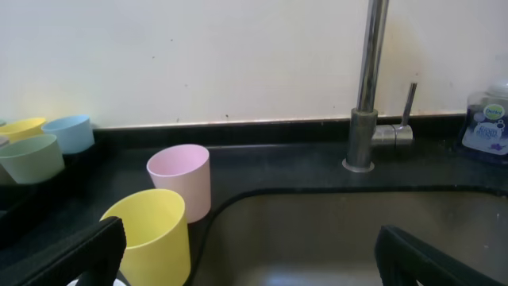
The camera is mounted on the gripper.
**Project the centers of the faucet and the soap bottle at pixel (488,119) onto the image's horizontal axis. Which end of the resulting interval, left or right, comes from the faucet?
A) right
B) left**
B)

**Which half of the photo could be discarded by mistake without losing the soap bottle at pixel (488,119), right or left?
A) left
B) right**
A)

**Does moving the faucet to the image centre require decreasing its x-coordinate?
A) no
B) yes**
B)

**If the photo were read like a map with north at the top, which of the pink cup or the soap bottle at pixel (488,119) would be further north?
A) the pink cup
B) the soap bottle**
B)

